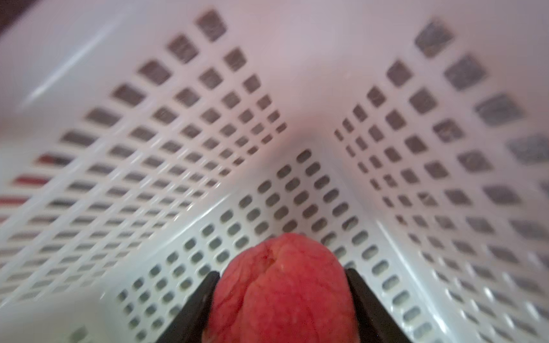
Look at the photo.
Please verify whether the lens is less than 7.3 centimetres from the spot at pixel 371,241.
Answer: no
Is the spot at pixel 330,213 more distant from the camera than 6 centimetres?
Answer: yes
From this vantage point, how far off is the spot at pixel 303,184? I need it in centimetres.
Answer: 14.0 centimetres
For this photo, is the spot at pixel 413,127 or the spot at pixel 237,129 closer to the camera?
Answer: the spot at pixel 413,127
Give me the range from the camera to the spot at pixel 413,103. I need it in centimetres.
Answer: 6.1 centimetres
